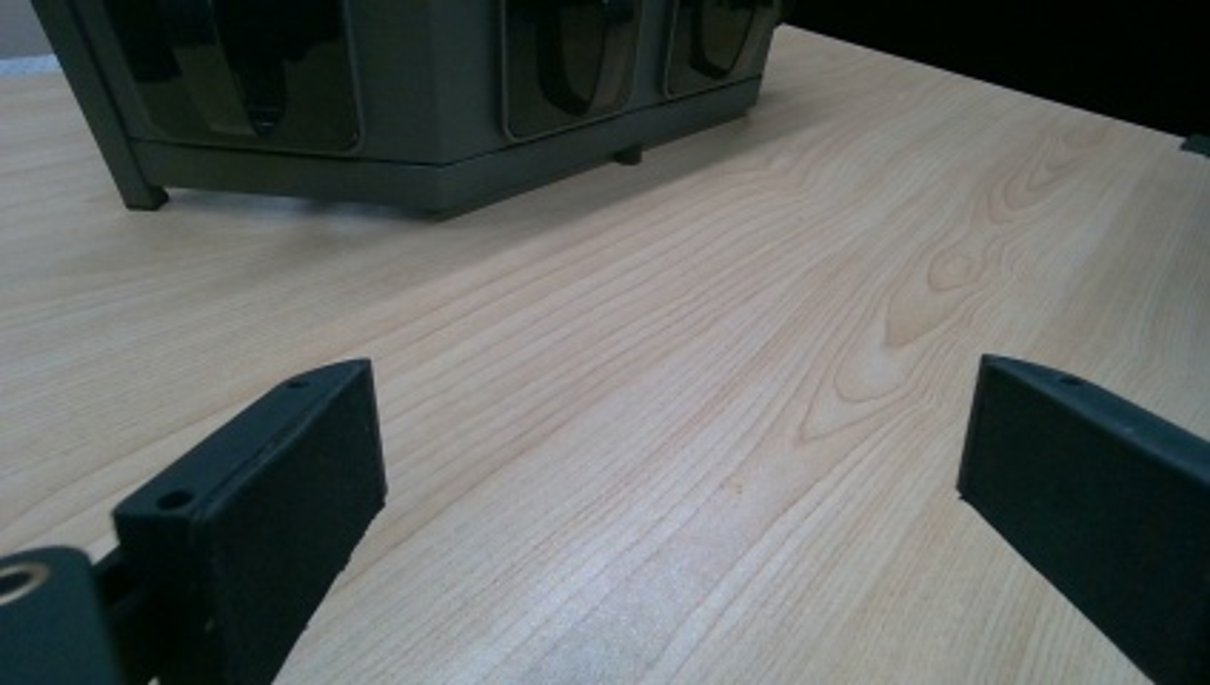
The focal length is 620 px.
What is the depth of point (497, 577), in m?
0.158
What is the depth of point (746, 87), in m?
0.408
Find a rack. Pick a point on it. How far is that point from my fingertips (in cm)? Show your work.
Where the fingertips would meet: pixel (659, 384), depth ≈ 11.4 cm
Rack: pixel (355, 98), depth ≈ 23.8 cm
Ahead = object depth - fingertip depth = 23.8 - 11.4 = 12.4 cm
Right of the fingertips ≈ -10.7 cm
Down from the fingertips ≈ -10.2 cm
Total distance = sqrt(ahead^2 + right^2 + down^2) = sqrt(12.4^2 + (-10.7)^2 + (-10.2)^2) = 19.3 cm
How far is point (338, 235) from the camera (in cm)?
27.2
